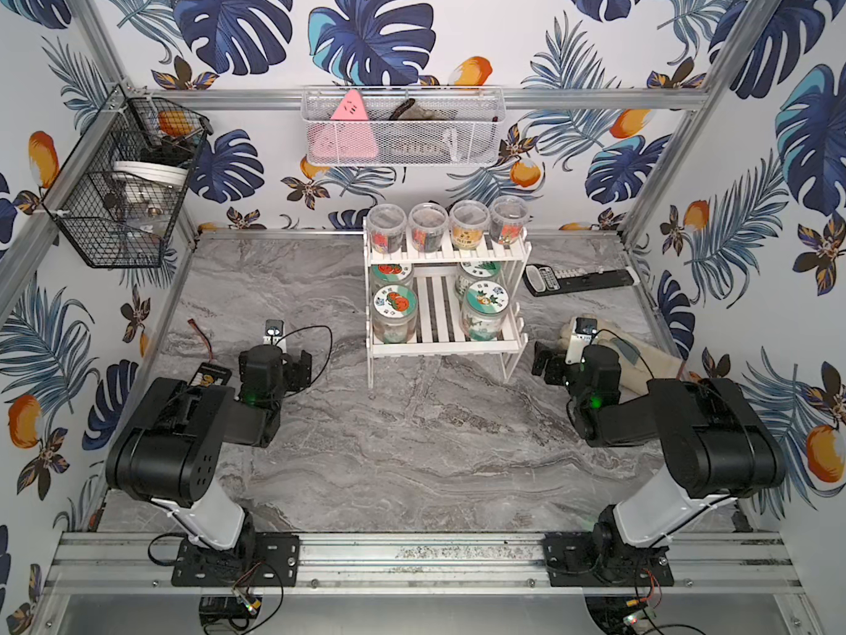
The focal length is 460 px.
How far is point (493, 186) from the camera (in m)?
1.165
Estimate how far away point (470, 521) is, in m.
0.804
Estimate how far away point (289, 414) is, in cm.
92.6
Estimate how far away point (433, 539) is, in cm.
78.7
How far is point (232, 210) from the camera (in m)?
1.233
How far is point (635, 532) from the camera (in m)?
0.626
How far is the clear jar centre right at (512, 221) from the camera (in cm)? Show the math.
Actual span: about 9.5 cm
Opposite edges: (512, 194), (512, 248)
Span in the image = 248 - 194 = 54 px
Depth = focal length * actual span / span in the image = 460 * 9.5 / 54 = 80.9 cm
